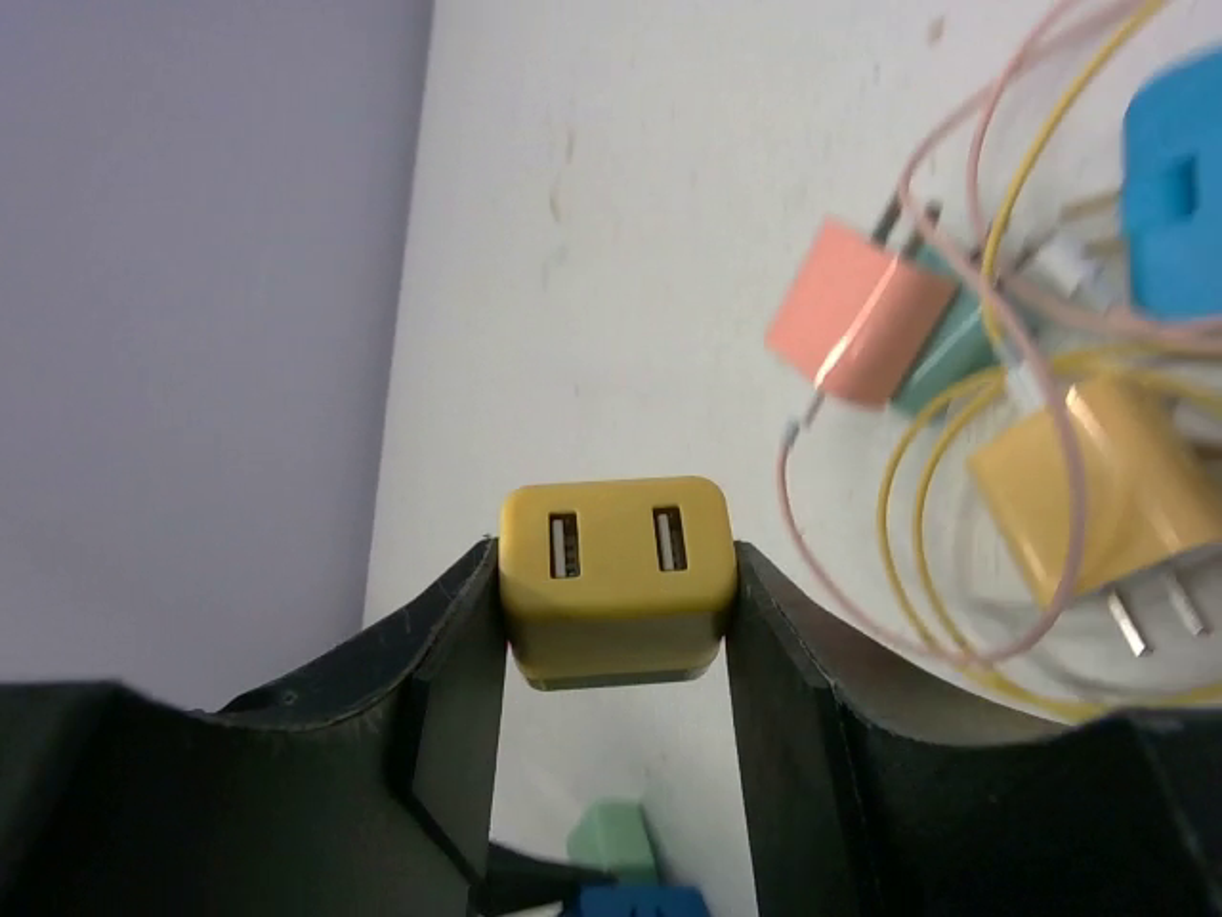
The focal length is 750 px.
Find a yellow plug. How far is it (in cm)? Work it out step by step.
Pixel: (615, 564)
Edges: (500, 590), (736, 575)
Apparent span = √((736 − 500)² + (590 − 575)²) = 236 px
Real span ≈ 3.9 cm
Distance = focal length × real span / apparent span = 750 × 3.9 / 236 = 12.4 cm
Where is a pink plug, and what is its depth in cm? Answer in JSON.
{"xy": [850, 306], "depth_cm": 21.0}
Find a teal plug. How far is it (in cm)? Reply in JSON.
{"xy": [949, 363], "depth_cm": 21.8}
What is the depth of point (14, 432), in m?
0.601
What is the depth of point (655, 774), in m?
0.351
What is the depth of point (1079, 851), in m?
0.035
